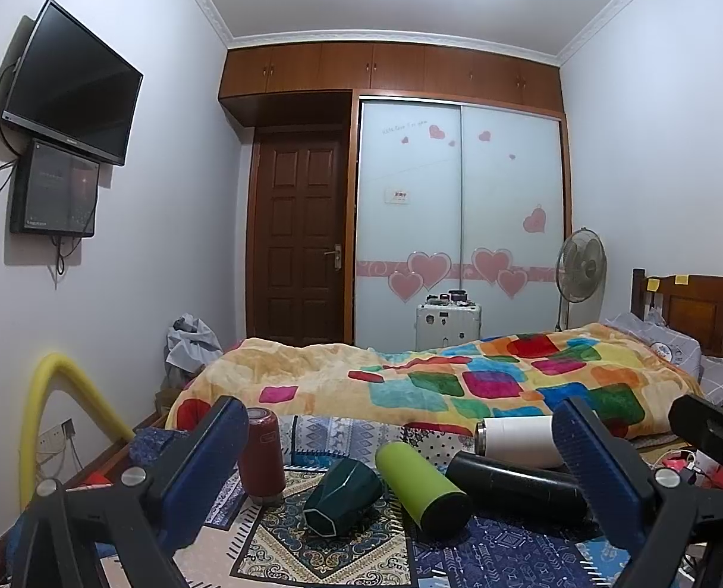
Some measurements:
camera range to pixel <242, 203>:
2.98 meters.
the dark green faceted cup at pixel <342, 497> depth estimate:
0.36 meters.
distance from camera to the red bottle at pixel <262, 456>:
0.40 meters.
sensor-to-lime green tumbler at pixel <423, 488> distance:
0.37 meters.
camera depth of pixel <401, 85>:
2.24 meters.
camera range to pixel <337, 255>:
2.98 meters.
